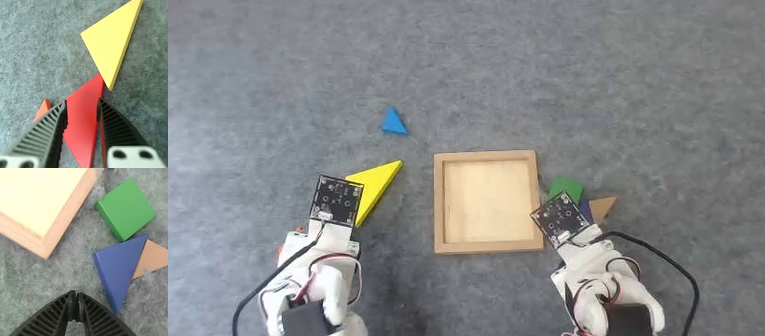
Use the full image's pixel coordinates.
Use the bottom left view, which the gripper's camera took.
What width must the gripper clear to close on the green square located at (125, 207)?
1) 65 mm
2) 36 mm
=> 2)
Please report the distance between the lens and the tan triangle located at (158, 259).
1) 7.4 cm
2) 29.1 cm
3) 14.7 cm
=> 3)
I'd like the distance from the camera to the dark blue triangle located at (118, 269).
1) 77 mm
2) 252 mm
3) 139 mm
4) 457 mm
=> 3)
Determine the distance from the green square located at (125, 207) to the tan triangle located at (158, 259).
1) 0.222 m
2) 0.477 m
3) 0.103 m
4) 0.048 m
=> 4)
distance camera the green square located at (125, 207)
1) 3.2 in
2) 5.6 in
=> 2)
